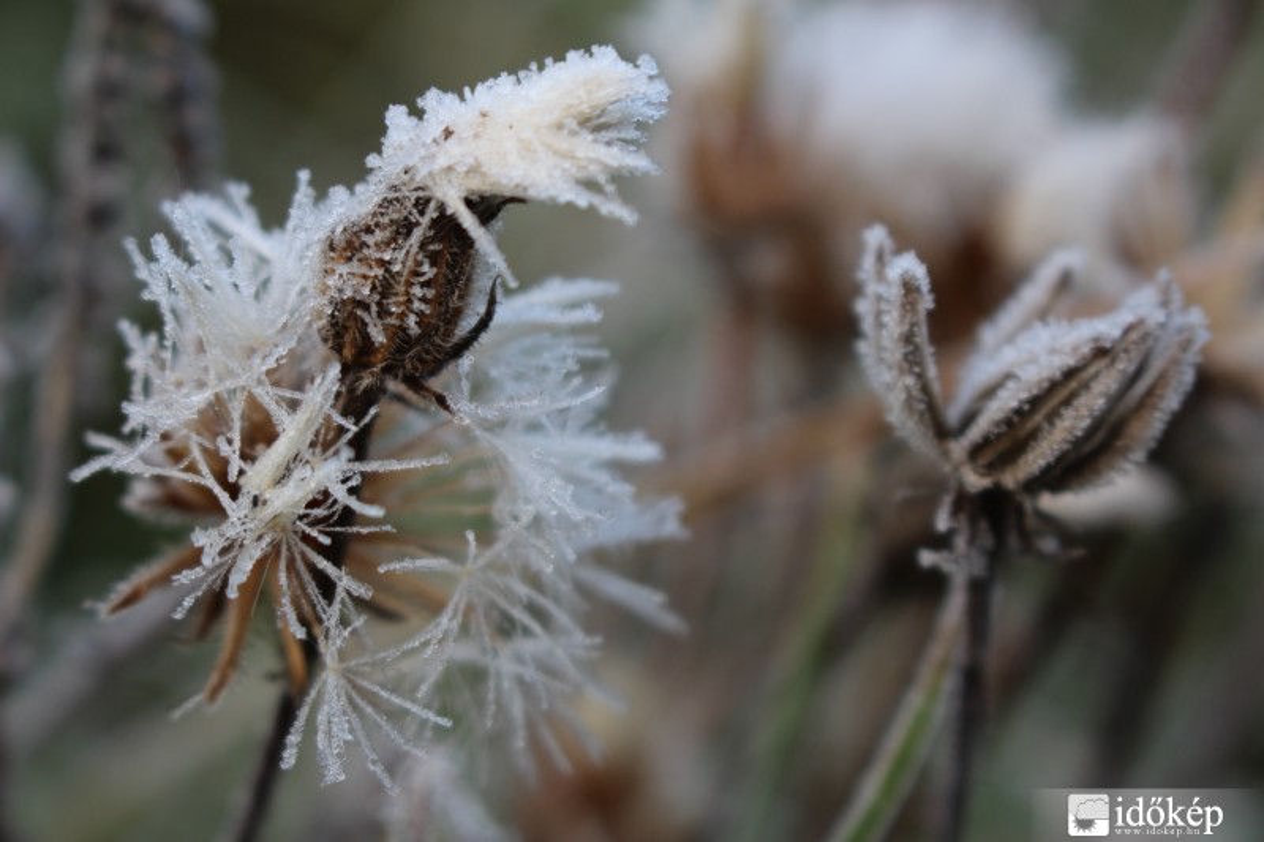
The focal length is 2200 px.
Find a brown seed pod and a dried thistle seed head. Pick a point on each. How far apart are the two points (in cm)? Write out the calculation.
Brown seed pod: pixel (402, 291), depth: about 12.2 cm
Dried thistle seed head: pixel (1027, 376), depth: about 13.1 cm
Offset in the image plane: about 3.7 cm
Depth offset = 13.1 - 12.2 = 0.9 cm
Total distance = sqrt(offset in the image plane^2 + depth offset^2) = sqrt(3.7^2 + 0.9^2) = 3.8 cm
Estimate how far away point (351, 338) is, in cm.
12.5
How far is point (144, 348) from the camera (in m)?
0.13
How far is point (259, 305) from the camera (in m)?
0.13
